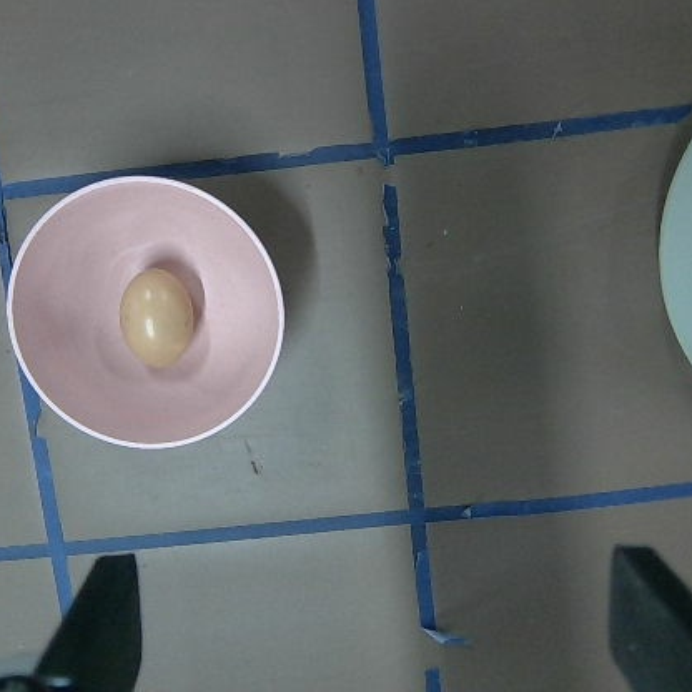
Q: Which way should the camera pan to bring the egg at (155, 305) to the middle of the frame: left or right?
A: Left
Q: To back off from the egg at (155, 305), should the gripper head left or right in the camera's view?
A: Right
